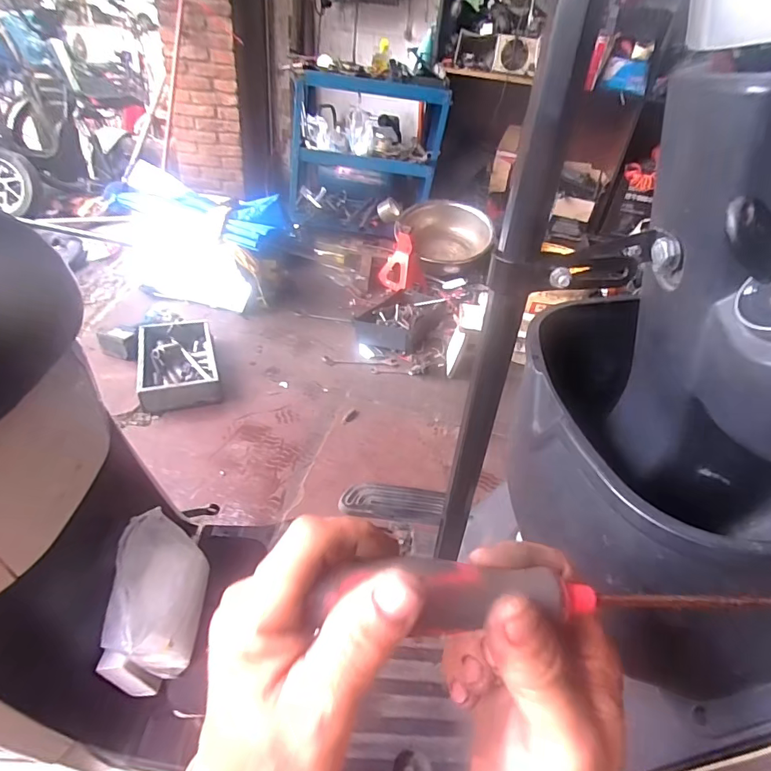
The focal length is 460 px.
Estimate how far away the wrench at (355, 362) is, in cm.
155.1
